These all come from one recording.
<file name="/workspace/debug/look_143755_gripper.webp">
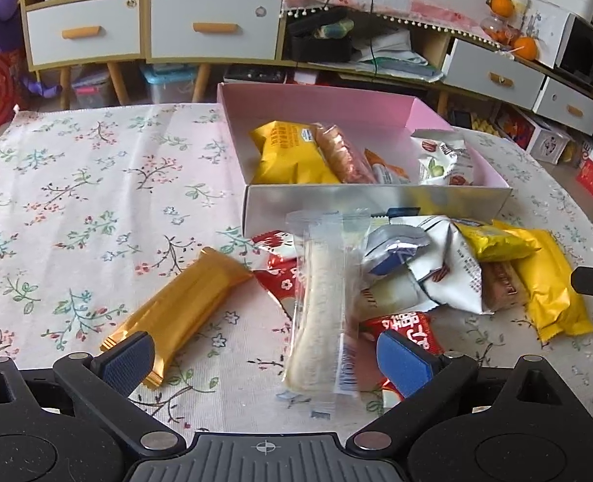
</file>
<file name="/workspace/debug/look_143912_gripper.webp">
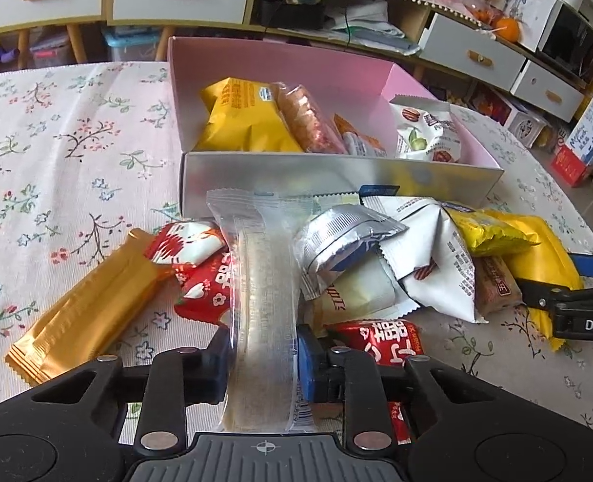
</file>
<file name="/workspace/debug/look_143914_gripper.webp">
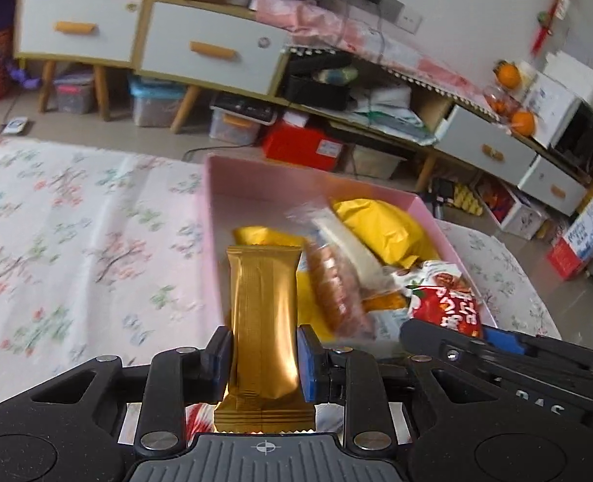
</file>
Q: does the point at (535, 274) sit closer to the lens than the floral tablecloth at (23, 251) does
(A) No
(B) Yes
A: (A) No
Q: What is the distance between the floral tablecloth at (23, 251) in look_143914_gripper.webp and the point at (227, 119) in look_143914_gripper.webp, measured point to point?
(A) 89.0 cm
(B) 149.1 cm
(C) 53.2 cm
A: (A) 89.0 cm
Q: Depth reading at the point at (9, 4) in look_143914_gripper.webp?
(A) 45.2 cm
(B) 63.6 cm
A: (B) 63.6 cm
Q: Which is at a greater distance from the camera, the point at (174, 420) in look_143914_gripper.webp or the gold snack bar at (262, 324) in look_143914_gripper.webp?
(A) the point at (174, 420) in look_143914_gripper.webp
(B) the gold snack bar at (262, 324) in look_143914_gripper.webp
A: (B) the gold snack bar at (262, 324) in look_143914_gripper.webp
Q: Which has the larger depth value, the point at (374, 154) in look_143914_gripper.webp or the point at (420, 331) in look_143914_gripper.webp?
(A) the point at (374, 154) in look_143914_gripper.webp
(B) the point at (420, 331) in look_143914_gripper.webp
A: (A) the point at (374, 154) in look_143914_gripper.webp
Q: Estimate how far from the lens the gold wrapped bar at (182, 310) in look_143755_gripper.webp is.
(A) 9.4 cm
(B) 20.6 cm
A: (B) 20.6 cm
